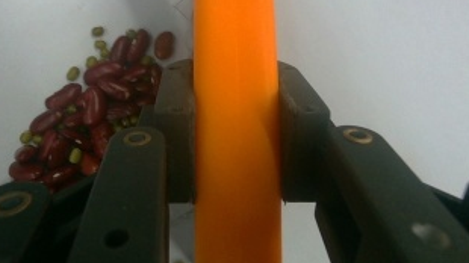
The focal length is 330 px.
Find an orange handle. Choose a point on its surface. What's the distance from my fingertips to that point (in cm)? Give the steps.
Where the fingertips would meet: at (229, 111), depth ≈ 11.2 cm
Orange handle: at (238, 247), depth ≈ 7.7 cm
Forward = object depth - fingertip depth = 7.7 - 11.2 = -3.5 cm
Right of the fingertips ≈ -0.1 cm
Down from the fingertips ≈ 3.0 cm
Straight-line distance = sqrt(forward^2 + right^2 + down^2) = sqrt((-3.5)^2 + (-0.1)^2 + 3.0^2) = 4.6 cm
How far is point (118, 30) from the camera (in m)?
0.15
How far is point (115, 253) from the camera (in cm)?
4.5
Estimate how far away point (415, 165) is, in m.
0.19
